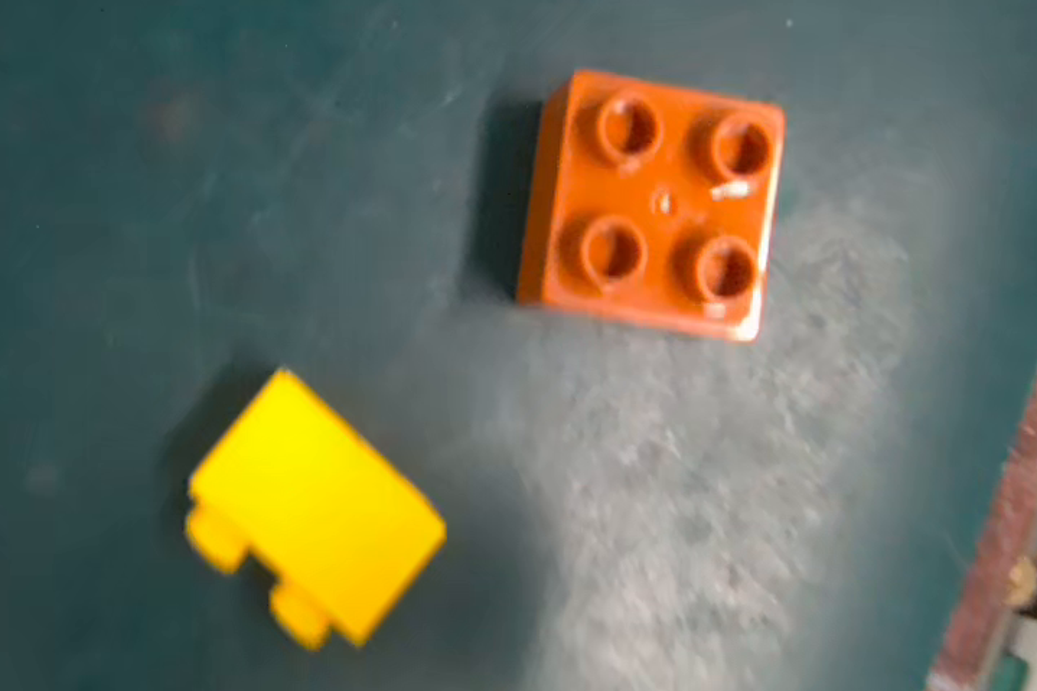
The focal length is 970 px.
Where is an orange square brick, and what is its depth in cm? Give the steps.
Position in the image: (659, 163)
Edges: (534, 186), (771, 222)
Apparent size = √((771 - 534)² + (222 - 186)²) = 240 px
True size ≈ 3.4 cm
Depth = focal length · true size / apparent size = 970 · 3.4 / 240 = 13.7 cm
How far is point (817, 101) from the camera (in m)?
0.156
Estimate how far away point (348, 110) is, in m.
0.147
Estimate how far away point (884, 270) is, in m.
0.157
